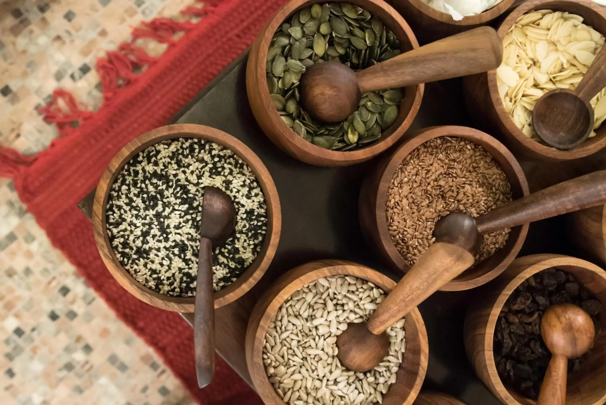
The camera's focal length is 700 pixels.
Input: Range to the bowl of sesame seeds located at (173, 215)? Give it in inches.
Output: 19.6 in
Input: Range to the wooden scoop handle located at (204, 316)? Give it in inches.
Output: 16.7 in
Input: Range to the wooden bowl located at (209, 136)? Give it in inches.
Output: 18.6 in
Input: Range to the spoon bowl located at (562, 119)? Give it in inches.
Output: 20.1 in
